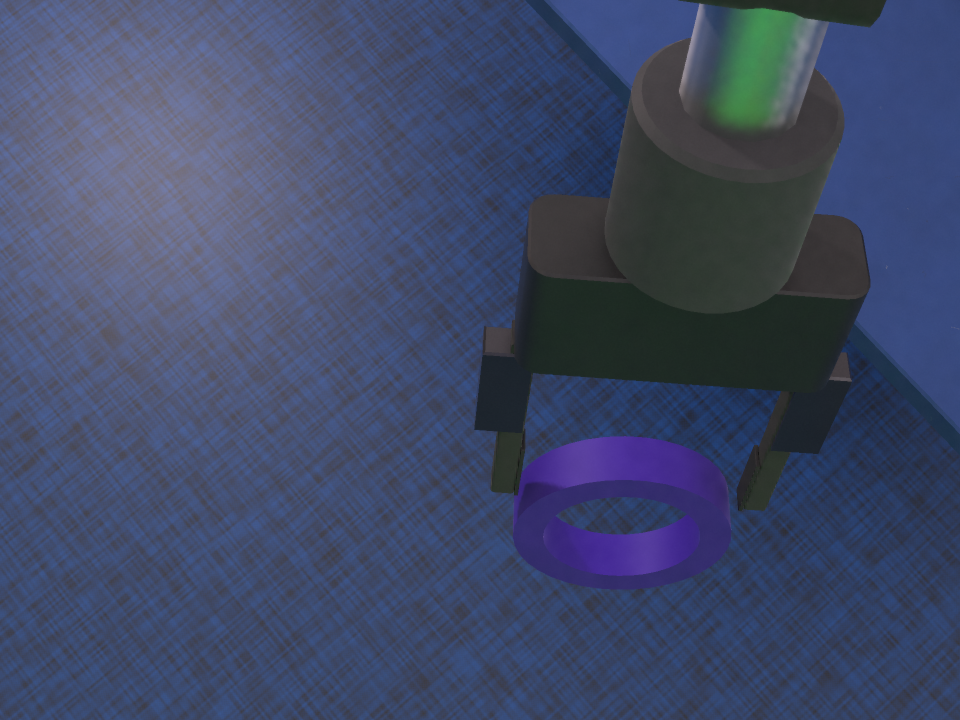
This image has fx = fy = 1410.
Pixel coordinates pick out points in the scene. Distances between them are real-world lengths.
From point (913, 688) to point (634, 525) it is 33 centimetres.
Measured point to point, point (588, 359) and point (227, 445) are 103 centimetres apart.
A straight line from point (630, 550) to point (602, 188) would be 93 centimetres long.
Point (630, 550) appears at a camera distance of 72 centimetres.
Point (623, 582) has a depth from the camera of 72 centimetres.
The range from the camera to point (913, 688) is 146 centimetres.
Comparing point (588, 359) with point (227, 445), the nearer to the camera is point (588, 359).
